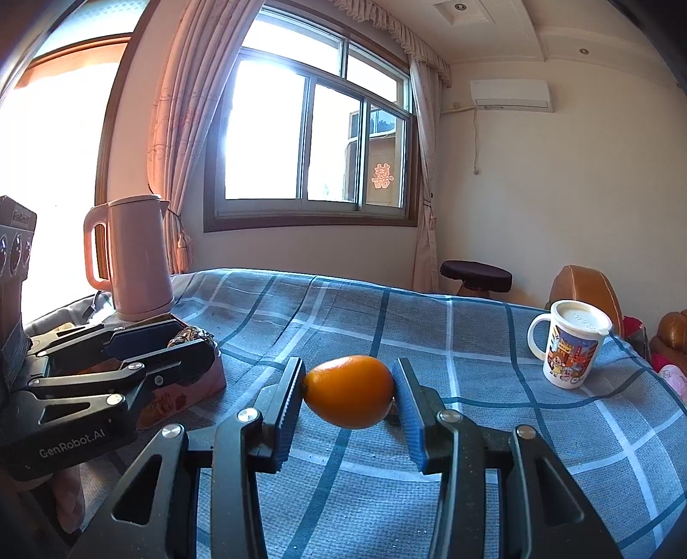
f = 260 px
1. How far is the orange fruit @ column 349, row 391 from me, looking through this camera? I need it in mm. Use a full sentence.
The distance from the camera to the orange fruit @ column 349, row 391 is 102 mm.
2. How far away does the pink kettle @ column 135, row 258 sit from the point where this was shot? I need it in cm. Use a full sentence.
Relative to the camera, the pink kettle @ column 135, row 258 sits at a depth of 36.6 cm.
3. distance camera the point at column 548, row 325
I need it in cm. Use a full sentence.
The estimated depth of the point at column 548, row 325 from the camera is 31.0 cm.
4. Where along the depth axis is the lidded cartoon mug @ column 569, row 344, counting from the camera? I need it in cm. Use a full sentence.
From the lens, the lidded cartoon mug @ column 569, row 344 is about 23.4 cm away.
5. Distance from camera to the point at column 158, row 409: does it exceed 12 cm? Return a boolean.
true
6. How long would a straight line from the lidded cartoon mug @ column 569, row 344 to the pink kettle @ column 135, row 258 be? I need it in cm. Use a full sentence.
The segment joining the lidded cartoon mug @ column 569, row 344 and the pink kettle @ column 135, row 258 has a length of 68.5 cm.
